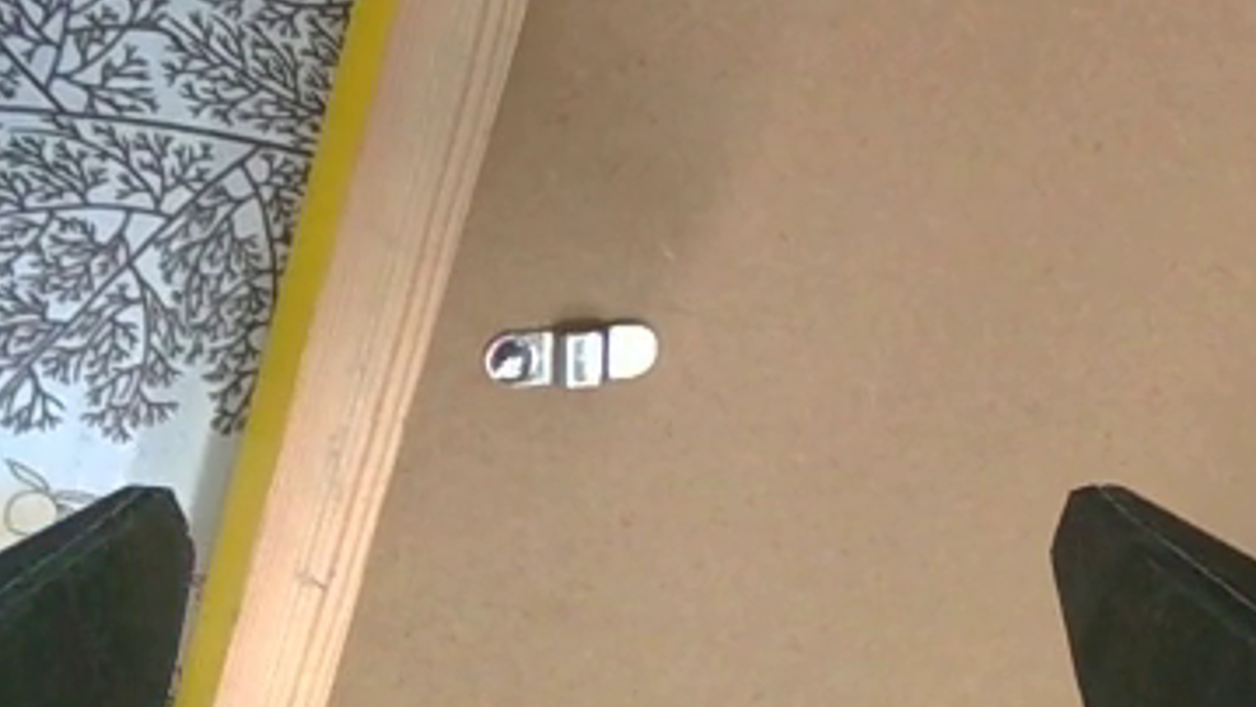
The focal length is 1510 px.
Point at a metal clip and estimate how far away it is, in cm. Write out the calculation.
Position in the image: (579, 355)
Opposite edges: (484, 355), (659, 355)
Size in the image = 659 − 484 = 175 px
Actual size ≈ 2.5 cm
Distance from the camera = focal length × actual size ÷ size in the image = 1510 × 2.5 ÷ 175 = 21.6 cm
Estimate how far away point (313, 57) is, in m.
0.187
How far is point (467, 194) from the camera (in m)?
0.189
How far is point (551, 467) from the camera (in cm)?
21.4
